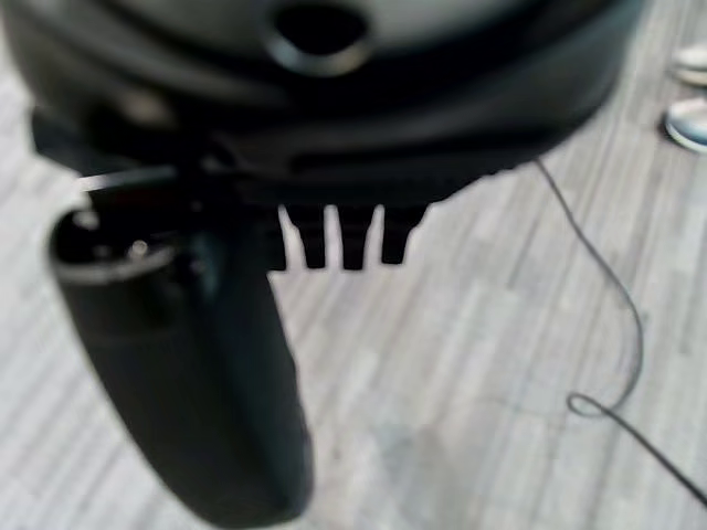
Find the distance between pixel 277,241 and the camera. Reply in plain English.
I'd say 4 inches.
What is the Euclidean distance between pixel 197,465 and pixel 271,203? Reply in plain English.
About 2 inches apart.
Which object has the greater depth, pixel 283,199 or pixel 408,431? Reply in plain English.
Pixel 408,431, it's more distant.
